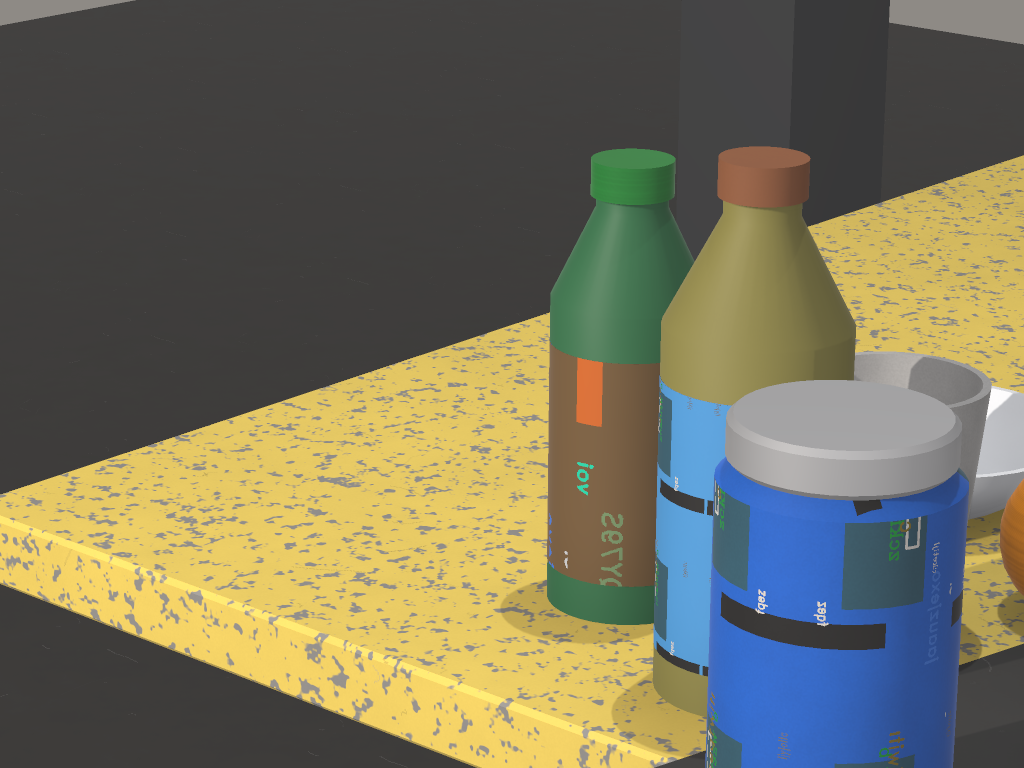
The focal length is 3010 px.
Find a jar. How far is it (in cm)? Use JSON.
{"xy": [836, 579], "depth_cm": 86.3}
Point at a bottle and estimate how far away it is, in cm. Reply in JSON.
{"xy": [611, 390], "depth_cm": 106.3}
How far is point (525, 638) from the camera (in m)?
1.08
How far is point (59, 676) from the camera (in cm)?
314.2
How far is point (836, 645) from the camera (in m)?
0.87
